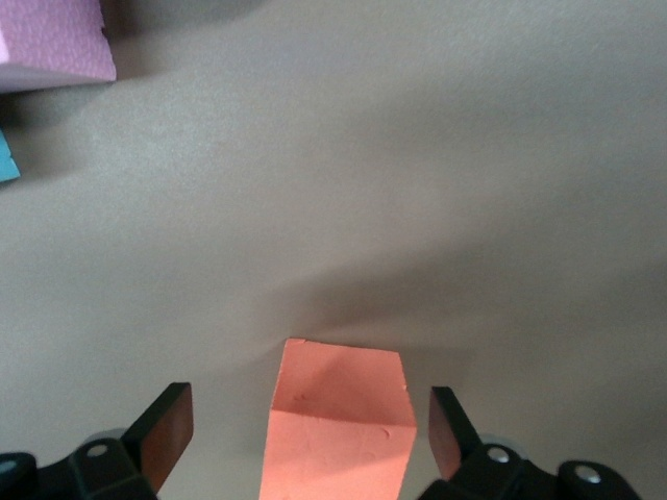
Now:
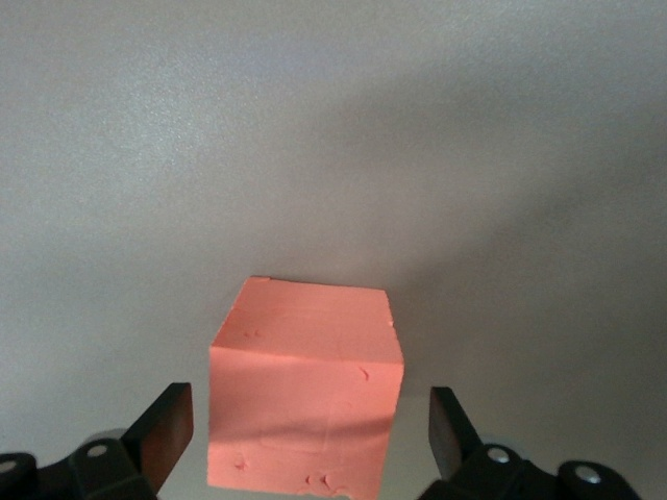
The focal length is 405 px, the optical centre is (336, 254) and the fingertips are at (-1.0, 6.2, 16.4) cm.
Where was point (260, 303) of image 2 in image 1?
[301, 366]
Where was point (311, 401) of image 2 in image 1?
[343, 454]
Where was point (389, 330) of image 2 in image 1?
[403, 394]
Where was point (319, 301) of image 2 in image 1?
[347, 364]
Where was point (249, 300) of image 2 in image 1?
[292, 363]
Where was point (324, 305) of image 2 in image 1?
[351, 368]
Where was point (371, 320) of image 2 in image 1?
[389, 383]
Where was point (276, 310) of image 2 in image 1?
[315, 374]
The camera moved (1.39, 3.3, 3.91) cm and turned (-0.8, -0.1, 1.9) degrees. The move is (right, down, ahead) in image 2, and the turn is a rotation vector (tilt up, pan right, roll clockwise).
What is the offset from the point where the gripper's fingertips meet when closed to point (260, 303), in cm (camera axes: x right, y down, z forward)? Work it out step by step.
Same point in image 1: (301, 366)
Lens distortion: small
Corrected for the turn = (301, 366) rotated by (0.8, 0.1, -1.9) degrees = (305, 361)
Disparity in y = 361 − 303 = 58 px
Pixels from centre = 361 − 254 = 107 px
Depth = (focal length × move down − pixels from centre × move ahead) ÷ disparity = (405 × 3.3 − 107 × 3.91) ÷ 58 = (1336.5 − 418.37) ÷ 58 = 918.13 ÷ 58 = 15.8 cm
Right of the camera = (x − centre x) × depth ÷ focal length = (260 − 336) × 15.8 ÷ 405 = -3.0 cm
Down from the camera = (y − centre y) × depth ÷ focal length = (303 − 254) × 15.8 ÷ 405 = 1.9 cm
Offset = (right, down, depth) − fingertips = (-3.0, 1.9, 15.8) − (-1.0, 6.2, 16.4) = (-2.0, -4.3, -0.6) cm
Between the fingers? no
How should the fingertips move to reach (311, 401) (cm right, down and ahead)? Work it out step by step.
Same point in image 1: (343, 454)
Lens distortion: small
Corrected for the turn = (343, 454) rotated by (0.8, 0.1, -1.9) degrees = (350, 447)
Disparity in y = 447 − 401 = 46 px
Pixels from centre = 447 − 254 = 193 px
Depth = (focal length × move down − pixels from centre × move ahead) ÷ disparity = (405 × 3.3 − 193 × 3.91) ÷ 46 = (1336.5 − 754.63) ÷ 46 = 581.87 ÷ 46 = 12.6 cm
Right of the camera = (x − centre x) × depth ÷ focal length = (311 − 336) × 12.6 ÷ 405 = -0.8 cm
Down from the camera = (y − centre y) × depth ÷ focal length = (401 − 254) × 12.6 ÷ 405 = 4.6 cm
Offset = (right, down, depth) − fingertips = (-0.8, 4.6, 12.6) − (-1.0, 6.2, 16.4) = (0.2, -1.6, -3.8) cm
Between the fingers? no
